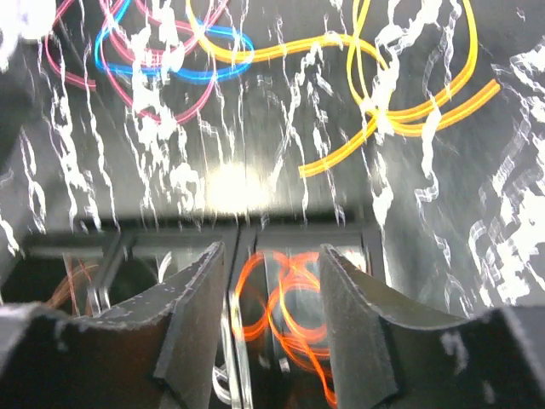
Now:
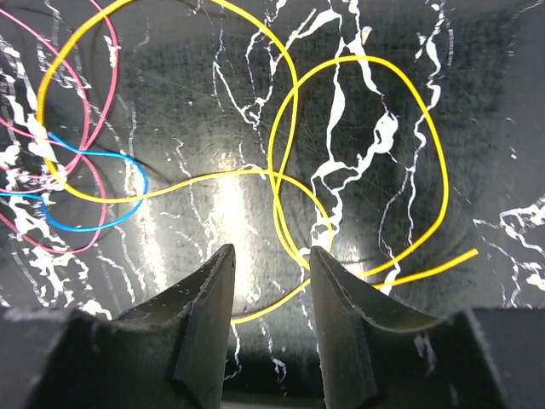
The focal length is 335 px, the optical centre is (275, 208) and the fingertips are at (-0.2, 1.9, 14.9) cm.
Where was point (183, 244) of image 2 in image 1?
[272, 107]
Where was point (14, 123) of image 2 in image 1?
[150, 11]
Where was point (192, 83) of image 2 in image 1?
out of view
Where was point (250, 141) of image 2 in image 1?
[332, 12]
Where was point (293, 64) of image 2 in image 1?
out of view
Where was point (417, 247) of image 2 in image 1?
[453, 94]
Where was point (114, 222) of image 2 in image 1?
[218, 92]
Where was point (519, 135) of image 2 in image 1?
out of view
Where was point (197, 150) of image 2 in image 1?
[292, 23]
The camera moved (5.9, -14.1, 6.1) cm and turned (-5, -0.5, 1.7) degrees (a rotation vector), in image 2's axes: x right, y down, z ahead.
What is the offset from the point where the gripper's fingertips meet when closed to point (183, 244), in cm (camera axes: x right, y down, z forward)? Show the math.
In image 1: (272, 107)
Lens distortion: small
Without the rotation = (272, 107) rotated by (5, 0.5, -1.7) degrees = (271, 74)
Disparity in y = 74 − 244 = -170 px
Pixels from centre = 74 − 208 = -134 px
Depth = (focal length × move down − pixels from centre × move ahead) ÷ disparity = (335 × (-14.1) − (-134) × 6.1) ÷ (-170) = (-4723.5 − (-817.4)) ÷ (-170) = -3906.1 ÷ (-170) = 23.0 cm
Right of the camera = (x − centre x) × depth ÷ focal length = (183 − 275) × 23.0 ÷ 335 = -6.3 cm
Down from the camera = (y − centre y) × depth ÷ focal length = (244 − 208) × 23.0 ÷ 335 = 2.5 cm
From the fingertips = (right, down, depth) − fingertips = (-6.3, 2.5, 23.0) − (-0.2, 1.9, 14.9) = (-6.1, 0.6, 8.1) cm
Would the fingertips close on that exact spot? no
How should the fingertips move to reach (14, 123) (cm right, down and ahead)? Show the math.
In image 1: (150, 11)
Lens distortion: small
Without the rotation = (150, 11) rotated by (5, 0.5, -1.7) degrees = (140, -26)
Disparity in y = -26 − 123 = -149 px
Pixels from centre = -26 − 208 = -234 px
Depth = (focal length × move down − pixels from centre × move ahead) ÷ disparity = (335 × (-14.1) − (-234) × 6.1) ÷ (-149) = (-4723.5 − (-1427.4)) ÷ (-149) = -3296.1 ÷ (-149) = 22.1 cm
Right of the camera ≈ -17.5 cm
Down from the camera ≈ -5.6 cm
From the fingertips = (right, down, depth) − fingertips = (-17.5, -5.6, 22.1) − (-0.2, 1.9, 14.9) = (-17.3, -7.5, 7.2) cm
Would the fingertips close on that exact spot? no
